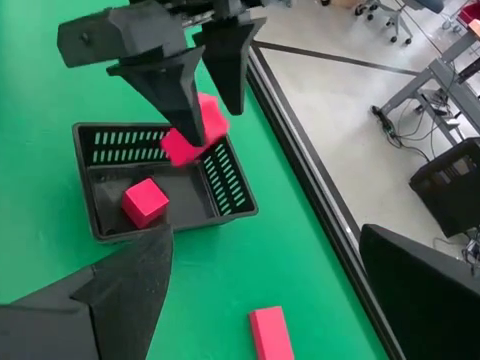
In a mirrored copy of this image, which would be further right, the pink-red bar at 272,343 or the pink-red cube at 146,201?
[A] the pink-red bar [B] the pink-red cube

[B]

Treating the picture as a map oriented with south at the top, which is further south: the pink-red cube at 146,201 or the pink-red bar at 272,343?
[A] the pink-red cube [B] the pink-red bar

[A]

Seen from the wrist camera, if a straight sideways move brings the gripper against the pink-red cube at 146,201, which side of the pink-red cube at 146,201, left or right, stays untouched?
[A] left [B] right

[A]

